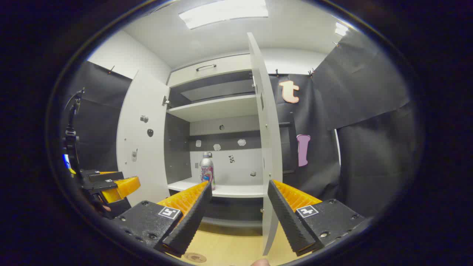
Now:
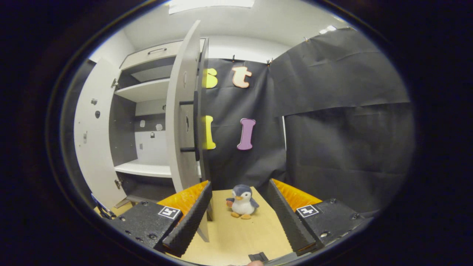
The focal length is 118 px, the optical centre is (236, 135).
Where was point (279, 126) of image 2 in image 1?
[333, 139]
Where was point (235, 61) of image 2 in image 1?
[279, 75]
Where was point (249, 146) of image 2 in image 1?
[305, 162]
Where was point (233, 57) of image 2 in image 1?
[276, 71]
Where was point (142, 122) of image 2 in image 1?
[198, 141]
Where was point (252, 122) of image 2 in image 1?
[308, 137]
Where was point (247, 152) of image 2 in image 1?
[303, 168]
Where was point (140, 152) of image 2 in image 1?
[195, 171]
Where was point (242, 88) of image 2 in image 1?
[293, 103]
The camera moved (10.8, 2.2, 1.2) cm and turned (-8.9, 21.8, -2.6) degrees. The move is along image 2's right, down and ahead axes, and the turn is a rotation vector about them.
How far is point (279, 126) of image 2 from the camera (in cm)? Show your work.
Match in image 1: (333, 139)
Lens distortion: too large to triangulate
Estimated depth ~ 109.8 cm
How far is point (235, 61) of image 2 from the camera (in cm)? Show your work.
Match in image 1: (279, 75)
Lens distortion: too large to triangulate
Estimated depth ~ 105.9 cm
